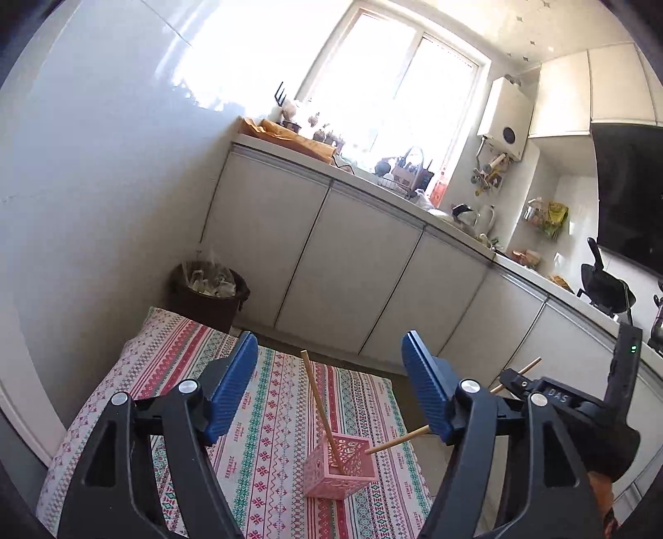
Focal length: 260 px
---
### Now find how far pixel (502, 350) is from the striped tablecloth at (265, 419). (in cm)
87.6 centimetres

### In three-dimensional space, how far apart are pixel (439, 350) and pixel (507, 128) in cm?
142.8 centimetres

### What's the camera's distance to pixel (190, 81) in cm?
36.9 centimetres

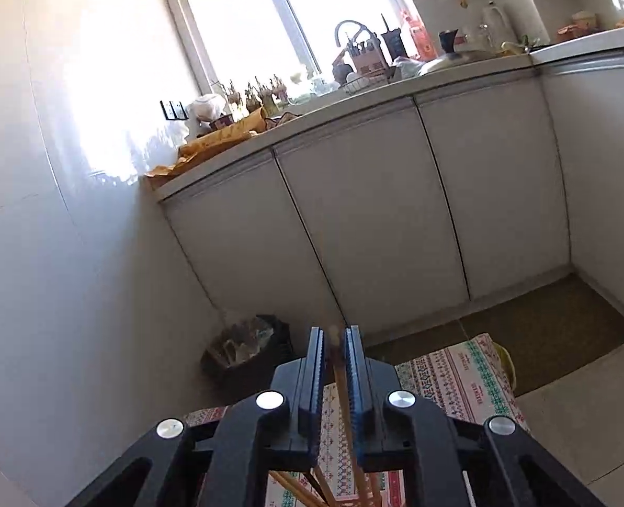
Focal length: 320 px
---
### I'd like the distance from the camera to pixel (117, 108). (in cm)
80.8 centimetres

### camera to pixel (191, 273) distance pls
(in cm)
98.7 centimetres

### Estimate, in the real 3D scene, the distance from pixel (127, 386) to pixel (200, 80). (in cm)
141.0 centimetres

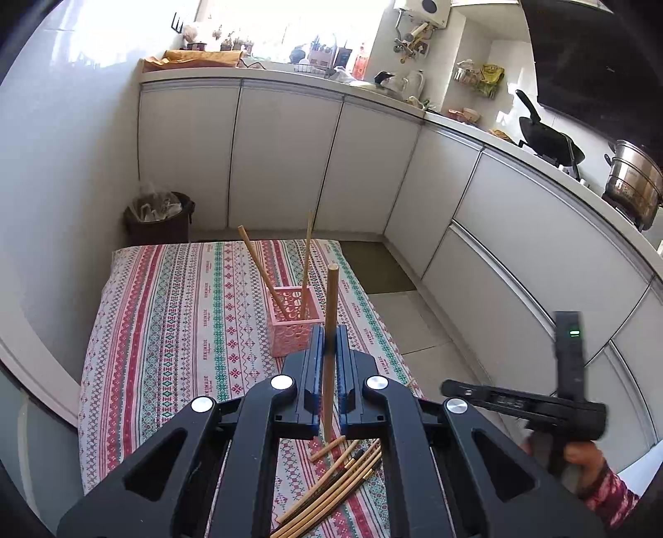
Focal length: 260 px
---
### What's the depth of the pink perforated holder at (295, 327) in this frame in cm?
37.1 centimetres

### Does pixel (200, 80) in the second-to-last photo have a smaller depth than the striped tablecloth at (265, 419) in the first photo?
No

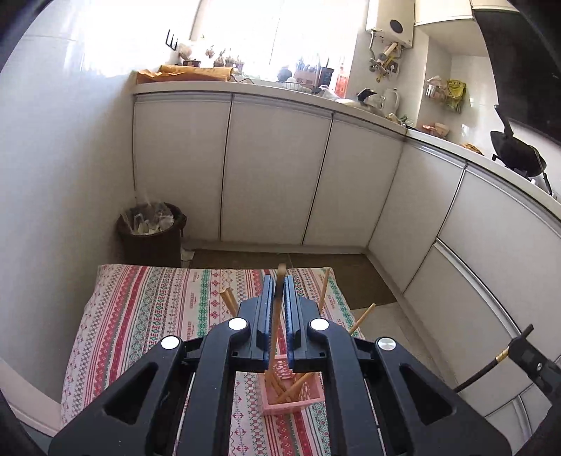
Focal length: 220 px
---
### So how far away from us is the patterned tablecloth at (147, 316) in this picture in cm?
33.9 centimetres

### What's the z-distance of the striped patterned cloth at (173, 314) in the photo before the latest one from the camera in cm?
41.1 centimetres

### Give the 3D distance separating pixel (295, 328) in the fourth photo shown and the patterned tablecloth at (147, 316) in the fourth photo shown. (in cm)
39.6 centimetres

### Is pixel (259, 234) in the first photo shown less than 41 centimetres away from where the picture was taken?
No

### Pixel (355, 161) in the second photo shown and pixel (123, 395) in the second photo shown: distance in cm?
80.2 centimetres

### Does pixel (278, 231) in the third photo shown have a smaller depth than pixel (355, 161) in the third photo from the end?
No

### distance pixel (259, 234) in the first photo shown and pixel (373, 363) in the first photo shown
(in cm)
77.9 centimetres

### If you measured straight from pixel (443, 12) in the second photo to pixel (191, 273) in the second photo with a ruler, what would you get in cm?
146.3 centimetres

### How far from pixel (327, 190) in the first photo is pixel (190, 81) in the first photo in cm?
59.7 centimetres

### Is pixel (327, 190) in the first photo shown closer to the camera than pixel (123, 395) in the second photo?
No

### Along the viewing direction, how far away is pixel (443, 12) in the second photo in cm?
102.6 centimetres

